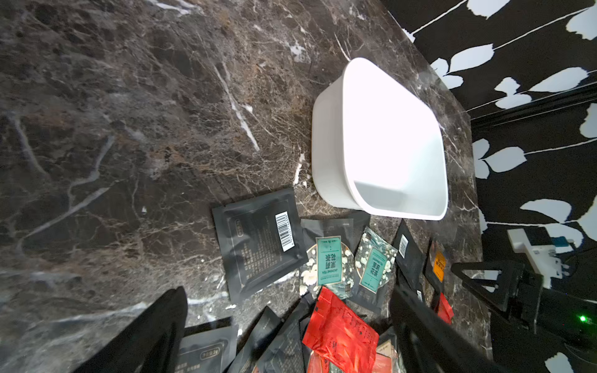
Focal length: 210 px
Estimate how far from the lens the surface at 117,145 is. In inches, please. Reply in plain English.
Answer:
The camera is separated from the surface at 117,145 by 5.8 inches.
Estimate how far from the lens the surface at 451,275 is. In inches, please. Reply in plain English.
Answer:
The camera is separated from the surface at 451,275 by 17.8 inches.
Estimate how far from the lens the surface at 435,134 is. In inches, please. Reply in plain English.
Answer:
The camera is separated from the surface at 435,134 by 13.2 inches.
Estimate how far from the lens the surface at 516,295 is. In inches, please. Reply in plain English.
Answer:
The camera is separated from the surface at 516,295 by 11.4 inches.
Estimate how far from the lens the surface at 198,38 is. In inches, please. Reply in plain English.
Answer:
The camera is separated from the surface at 198,38 by 7.5 inches.
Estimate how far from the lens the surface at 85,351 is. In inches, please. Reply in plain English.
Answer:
The camera is separated from the surface at 85,351 by 4.9 inches.
